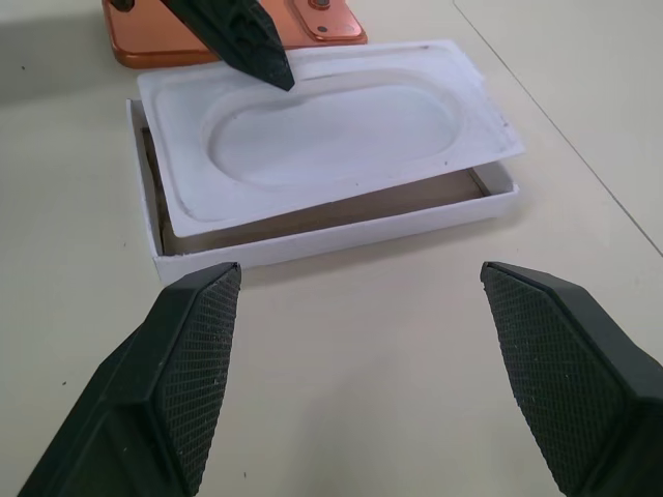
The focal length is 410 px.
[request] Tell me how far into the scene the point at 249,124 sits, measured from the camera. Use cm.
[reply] 20.5 cm
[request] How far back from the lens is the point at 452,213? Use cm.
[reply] 20.3 cm
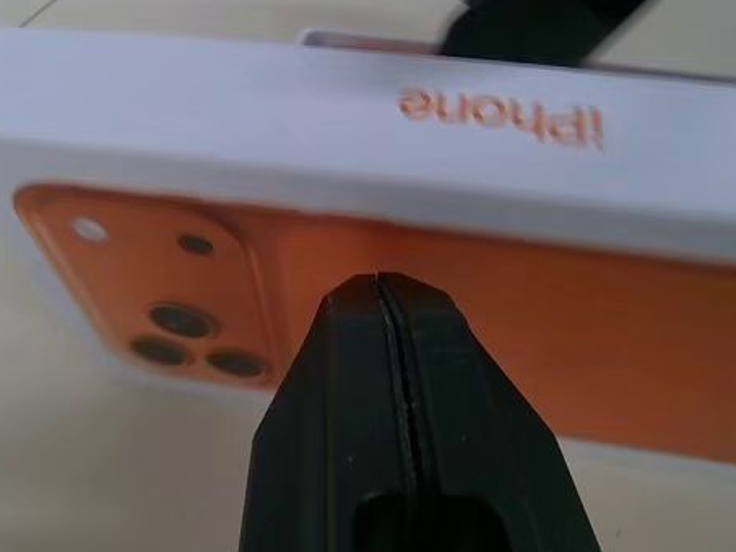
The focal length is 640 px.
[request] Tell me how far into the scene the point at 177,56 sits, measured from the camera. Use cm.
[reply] 10.2 cm
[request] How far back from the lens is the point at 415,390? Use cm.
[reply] 6.7 cm
